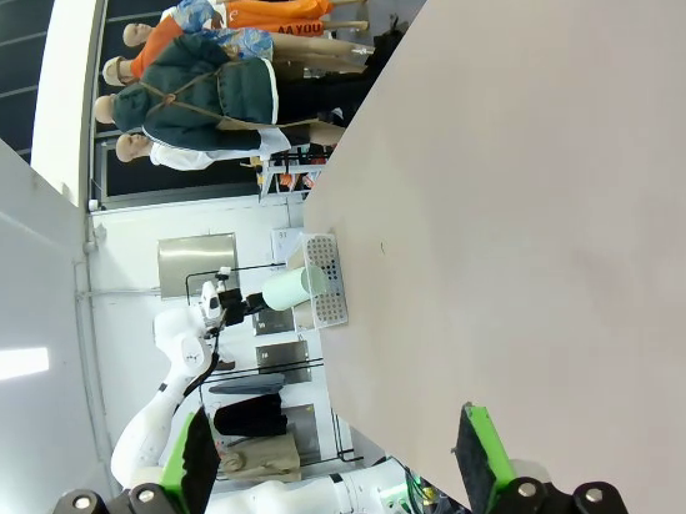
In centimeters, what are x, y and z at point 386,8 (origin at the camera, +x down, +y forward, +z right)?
(-151.0, 246.5, 27.1)

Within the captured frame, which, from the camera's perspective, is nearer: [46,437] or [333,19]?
[46,437]

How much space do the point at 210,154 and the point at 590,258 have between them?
2.185m

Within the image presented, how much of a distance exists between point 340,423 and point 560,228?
14.055ft

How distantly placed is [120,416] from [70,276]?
1.357m

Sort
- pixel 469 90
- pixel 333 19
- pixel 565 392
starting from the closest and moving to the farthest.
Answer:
pixel 565 392
pixel 469 90
pixel 333 19

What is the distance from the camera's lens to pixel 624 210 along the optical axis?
0.256 m

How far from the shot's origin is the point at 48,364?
8.944ft

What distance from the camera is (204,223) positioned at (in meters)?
4.202

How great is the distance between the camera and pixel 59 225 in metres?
3.253

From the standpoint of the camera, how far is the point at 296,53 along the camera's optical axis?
2.251m

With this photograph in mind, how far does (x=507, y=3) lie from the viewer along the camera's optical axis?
0.331 meters

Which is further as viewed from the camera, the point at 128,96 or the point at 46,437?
the point at 46,437

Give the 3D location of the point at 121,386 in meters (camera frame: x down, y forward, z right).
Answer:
(1.167, 3.711, -2.027)

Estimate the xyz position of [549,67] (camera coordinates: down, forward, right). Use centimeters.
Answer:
(-14.6, 30.4, 15.8)

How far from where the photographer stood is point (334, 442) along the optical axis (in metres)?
4.225

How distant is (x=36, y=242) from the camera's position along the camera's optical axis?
2775 mm

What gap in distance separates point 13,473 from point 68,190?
2672mm

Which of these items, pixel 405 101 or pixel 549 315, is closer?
pixel 549 315

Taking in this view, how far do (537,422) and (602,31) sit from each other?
1.043ft

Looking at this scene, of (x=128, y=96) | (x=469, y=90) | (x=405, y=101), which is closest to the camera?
(x=469, y=90)

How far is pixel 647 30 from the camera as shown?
0.681 ft

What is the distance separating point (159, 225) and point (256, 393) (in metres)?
1.850
